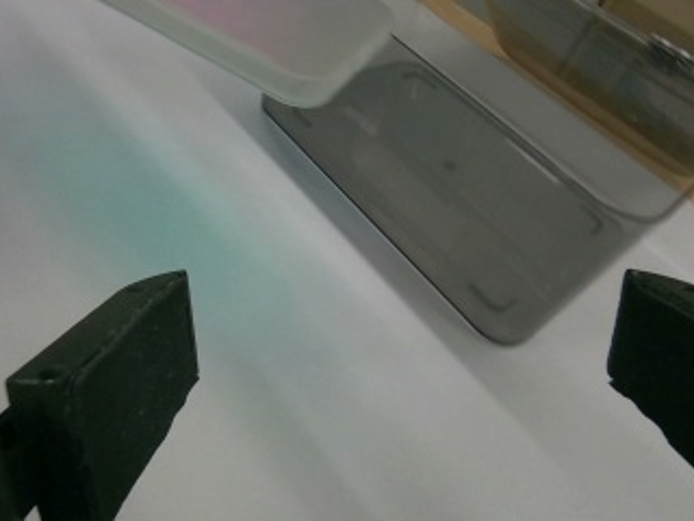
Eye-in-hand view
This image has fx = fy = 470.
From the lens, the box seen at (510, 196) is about 0.31 m away.
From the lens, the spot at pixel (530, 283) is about 0.26 m away.
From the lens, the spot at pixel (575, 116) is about 0.39 m away.
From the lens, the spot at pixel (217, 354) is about 0.20 m away.
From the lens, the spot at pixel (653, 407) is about 0.08 m away.
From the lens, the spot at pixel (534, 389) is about 0.22 m away.
